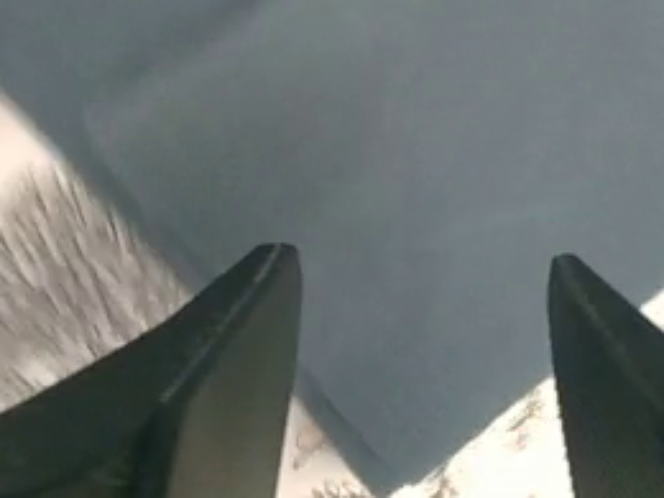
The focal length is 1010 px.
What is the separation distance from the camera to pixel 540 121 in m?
0.196

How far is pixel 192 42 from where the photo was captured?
6.90 inches

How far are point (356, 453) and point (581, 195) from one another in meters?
0.076

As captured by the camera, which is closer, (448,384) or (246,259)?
(246,259)

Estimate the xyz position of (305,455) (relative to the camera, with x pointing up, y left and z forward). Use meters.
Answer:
(-0.045, 0.005, 0.226)

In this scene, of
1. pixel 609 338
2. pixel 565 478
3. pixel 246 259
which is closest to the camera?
pixel 609 338

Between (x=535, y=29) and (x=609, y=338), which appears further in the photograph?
(x=535, y=29)

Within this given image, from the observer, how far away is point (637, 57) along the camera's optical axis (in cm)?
19.3

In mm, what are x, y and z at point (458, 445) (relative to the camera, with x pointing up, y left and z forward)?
(-45, -29, 233)

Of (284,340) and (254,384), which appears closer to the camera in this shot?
(254,384)

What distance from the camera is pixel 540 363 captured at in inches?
8.90

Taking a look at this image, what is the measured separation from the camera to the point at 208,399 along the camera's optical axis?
3.76 inches

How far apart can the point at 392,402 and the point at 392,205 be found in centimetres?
4.8

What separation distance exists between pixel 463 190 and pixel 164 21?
6.8 cm

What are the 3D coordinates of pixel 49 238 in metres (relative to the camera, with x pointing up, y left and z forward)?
(0.002, 0.051, 0.189)

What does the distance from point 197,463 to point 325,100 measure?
10.4 centimetres

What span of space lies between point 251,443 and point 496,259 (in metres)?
0.104

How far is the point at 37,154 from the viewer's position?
0.181m

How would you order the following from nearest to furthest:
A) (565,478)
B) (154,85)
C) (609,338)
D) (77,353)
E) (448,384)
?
1. (609,338)
2. (154,85)
3. (77,353)
4. (448,384)
5. (565,478)

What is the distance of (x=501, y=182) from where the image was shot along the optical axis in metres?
0.201

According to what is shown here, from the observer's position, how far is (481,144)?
19.6cm

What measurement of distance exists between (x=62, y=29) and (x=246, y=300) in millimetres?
75

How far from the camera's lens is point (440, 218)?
0.665ft
